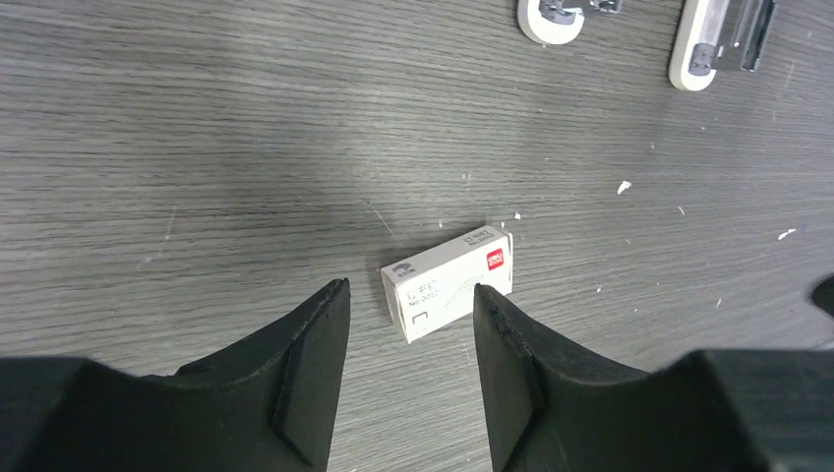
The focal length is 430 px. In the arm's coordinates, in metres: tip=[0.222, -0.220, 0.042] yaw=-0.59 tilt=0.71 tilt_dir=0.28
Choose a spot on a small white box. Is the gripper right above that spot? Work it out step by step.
Small white box: pixel (430, 280)
Where the gripper would land: (375, 261)
Gap right in the image ≈ 0.016 m
Gap up in the image ≈ -0.005 m
Image right, in the arm's axes = (cos(yaw), sin(yaw)) = (cos(-0.59), sin(-0.59)) = (0.831, -0.556)
Image up, in the arm's axes = (-sin(yaw), cos(yaw)) = (0.556, 0.831)
Move = gap right × image right + gap up × image up = 0.016 × (0.831, -0.556) + (-0.005) × (0.556, 0.831) = (0.011, -0.013) m
New position = tip + move = (0.222, -0.220) + (0.011, -0.013) = (0.233, -0.233) m
Length of the move = √(0.011² + (-0.013)²) = 0.017 m
Lined up (within 0.02 m)? 0.017 < 0.02, so yes
